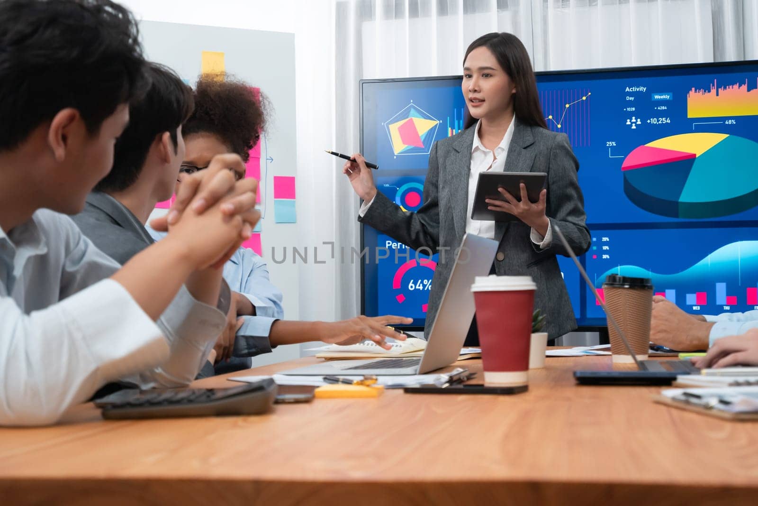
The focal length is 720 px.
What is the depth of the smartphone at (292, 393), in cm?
79.6
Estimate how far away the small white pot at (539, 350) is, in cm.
118.0
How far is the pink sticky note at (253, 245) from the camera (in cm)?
330.9
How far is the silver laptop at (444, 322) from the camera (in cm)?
108.6
